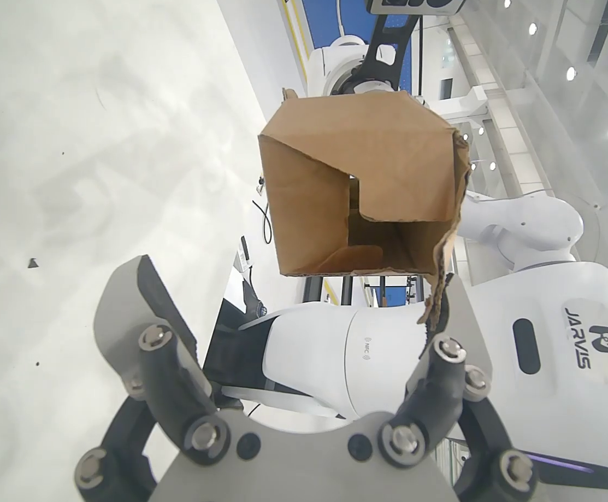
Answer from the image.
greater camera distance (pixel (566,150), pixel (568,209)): Pixel (566,150)
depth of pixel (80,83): 242 millimetres
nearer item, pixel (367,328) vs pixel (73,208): Pixel (73,208)
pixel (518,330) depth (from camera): 324 millimetres
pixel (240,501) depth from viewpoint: 48 millimetres
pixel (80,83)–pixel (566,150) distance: 5699 millimetres
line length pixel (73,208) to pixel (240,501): 291 millimetres
